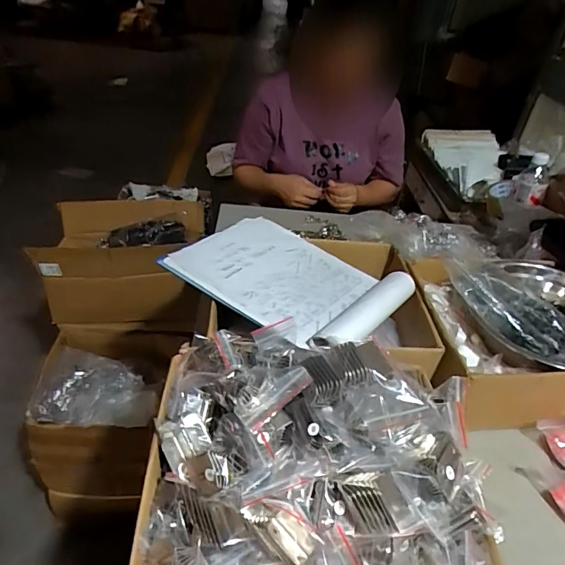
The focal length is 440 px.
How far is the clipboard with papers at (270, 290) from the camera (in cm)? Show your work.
Opposite edges: (183, 248), (380, 325)
Real size ≈ 31.0 cm
Size in the image = sqrt((380 - 183)^2 + (325 - 248)^2) = 212 px
Distance from the camera = focal length * real size / size in the image = 440 * 31.0 / 212 = 64.3 cm
